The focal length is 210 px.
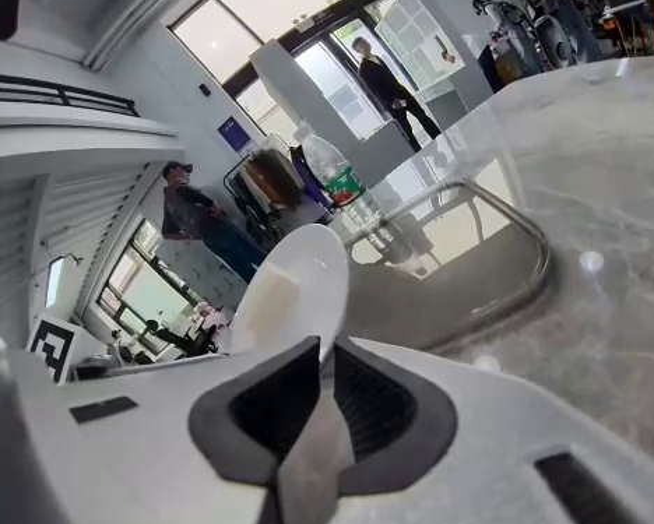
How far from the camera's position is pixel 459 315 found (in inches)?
6.71

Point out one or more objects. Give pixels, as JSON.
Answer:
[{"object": "plate", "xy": [294, 289]}, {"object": "food", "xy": [266, 301]}]

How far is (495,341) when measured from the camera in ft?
0.44

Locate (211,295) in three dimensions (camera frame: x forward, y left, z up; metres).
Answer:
(3.140, 1.829, -0.569)

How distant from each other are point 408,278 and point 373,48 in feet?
13.09

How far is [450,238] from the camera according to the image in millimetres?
238

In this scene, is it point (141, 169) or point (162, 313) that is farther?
point (162, 313)

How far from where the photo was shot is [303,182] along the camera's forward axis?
102.35 inches

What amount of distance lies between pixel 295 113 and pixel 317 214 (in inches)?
64.09

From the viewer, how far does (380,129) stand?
148.9cm

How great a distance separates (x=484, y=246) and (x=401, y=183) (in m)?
0.31

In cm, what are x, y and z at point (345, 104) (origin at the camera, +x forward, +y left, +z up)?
(271.7, -29.9, 243.1)

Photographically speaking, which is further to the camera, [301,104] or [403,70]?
[403,70]

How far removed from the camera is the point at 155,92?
6.755 feet

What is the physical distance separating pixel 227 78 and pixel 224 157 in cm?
129.9

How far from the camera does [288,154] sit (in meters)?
2.53

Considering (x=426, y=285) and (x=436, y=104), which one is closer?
(x=426, y=285)

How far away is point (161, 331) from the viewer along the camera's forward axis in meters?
2.31
